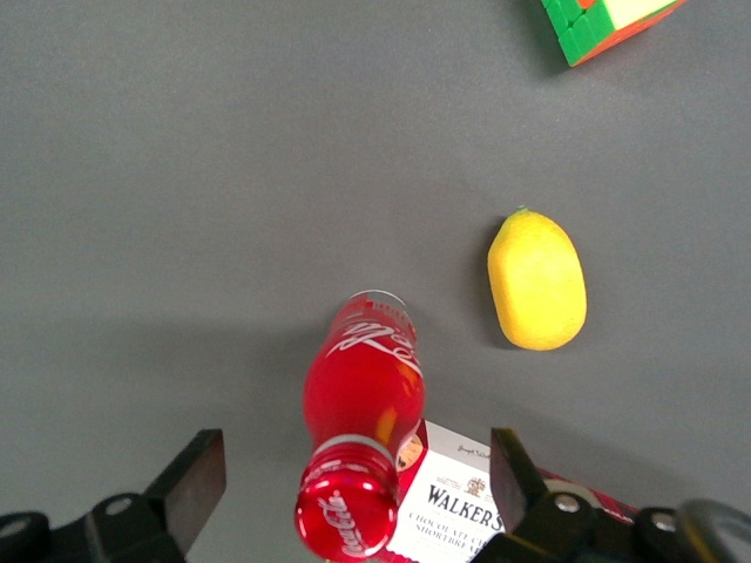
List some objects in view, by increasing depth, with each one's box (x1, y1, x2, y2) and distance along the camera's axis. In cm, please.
- red coca-cola bottle: [296, 291, 425, 563]; 15.4 cm
- yellow lemon: [488, 208, 587, 351]; 24.9 cm
- red and white box: [374, 420, 635, 563]; 27.3 cm

